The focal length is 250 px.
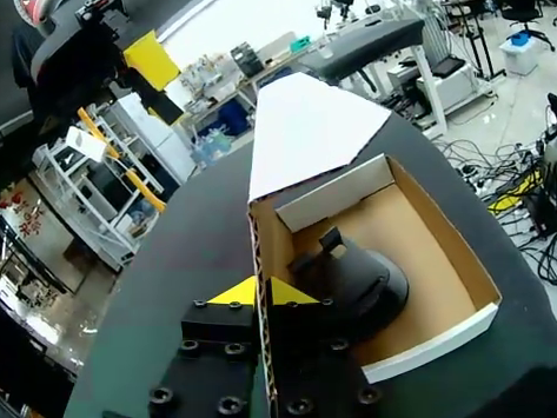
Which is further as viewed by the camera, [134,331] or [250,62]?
[250,62]

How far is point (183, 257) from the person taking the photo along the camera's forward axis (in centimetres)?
41.5

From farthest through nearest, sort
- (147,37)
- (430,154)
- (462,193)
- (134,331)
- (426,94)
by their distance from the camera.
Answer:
(426,94)
(134,331)
(430,154)
(462,193)
(147,37)

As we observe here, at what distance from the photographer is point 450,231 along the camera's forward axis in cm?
14.5

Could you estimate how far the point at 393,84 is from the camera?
179.1 centimetres

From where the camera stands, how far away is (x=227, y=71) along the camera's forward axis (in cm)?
420.4

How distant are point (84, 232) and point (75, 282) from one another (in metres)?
1.344

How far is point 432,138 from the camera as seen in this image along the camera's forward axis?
137.2cm

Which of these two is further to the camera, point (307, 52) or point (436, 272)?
point (307, 52)

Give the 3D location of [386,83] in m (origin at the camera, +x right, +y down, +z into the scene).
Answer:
(1.107, -1.231, 2.090)

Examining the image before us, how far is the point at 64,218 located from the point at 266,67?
157.67 inches

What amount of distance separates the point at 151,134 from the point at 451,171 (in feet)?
14.042

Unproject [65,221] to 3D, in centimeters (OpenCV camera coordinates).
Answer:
(-272.4, 23.9, 233.5)

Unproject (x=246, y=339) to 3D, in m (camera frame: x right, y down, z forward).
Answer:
(-0.010, 0.043, 0.073)

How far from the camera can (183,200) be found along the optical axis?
67.0 centimetres

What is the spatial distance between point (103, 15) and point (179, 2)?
484.1 cm

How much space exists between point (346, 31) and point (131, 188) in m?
3.954

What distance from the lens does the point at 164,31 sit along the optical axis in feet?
11.026

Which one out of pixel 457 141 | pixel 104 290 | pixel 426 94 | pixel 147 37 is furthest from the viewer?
pixel 104 290

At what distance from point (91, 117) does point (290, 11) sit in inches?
150.47

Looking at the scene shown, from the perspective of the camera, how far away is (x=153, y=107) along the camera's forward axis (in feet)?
0.690

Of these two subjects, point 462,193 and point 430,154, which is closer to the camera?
point 462,193

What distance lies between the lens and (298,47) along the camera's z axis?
12.106ft
